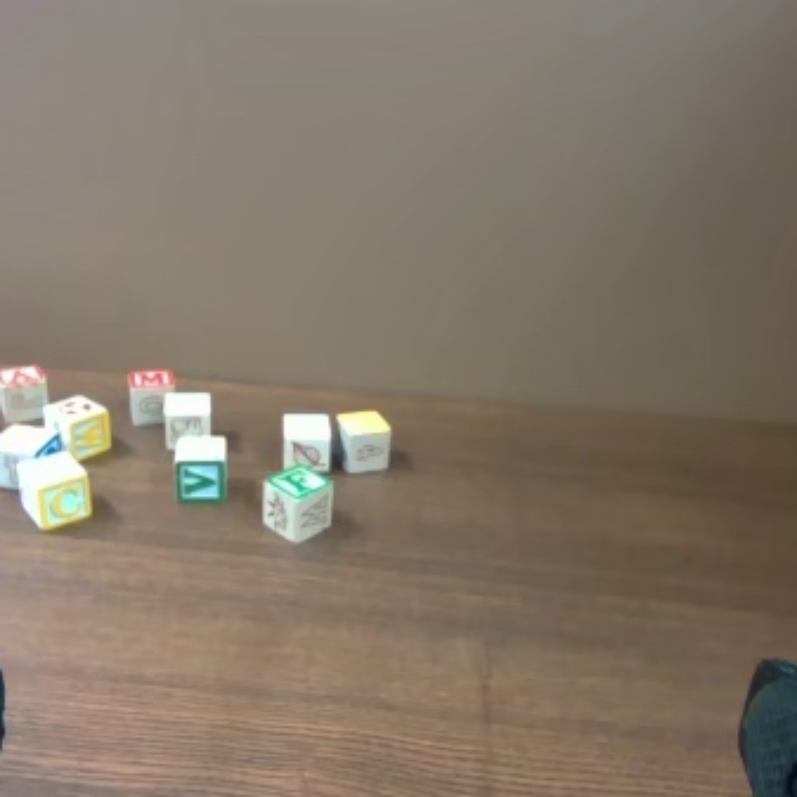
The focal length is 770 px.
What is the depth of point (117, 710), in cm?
32.1
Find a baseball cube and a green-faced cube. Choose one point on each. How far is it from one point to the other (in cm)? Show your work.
Baseball cube: at (79, 417), depth ~ 49.4 cm
Green-faced cube: at (199, 450), depth ~ 47.0 cm
Gap across the image ~ 8.6 cm
Depth gap = 49.4 - 47.0 = 2.4 cm
Distance = sqrt(gap across the image**2 + depth gap**2) = sqrt(8.6**2 + 2.4**2) = 8.9 cm
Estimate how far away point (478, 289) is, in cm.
60.6
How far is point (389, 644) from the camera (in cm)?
37.0
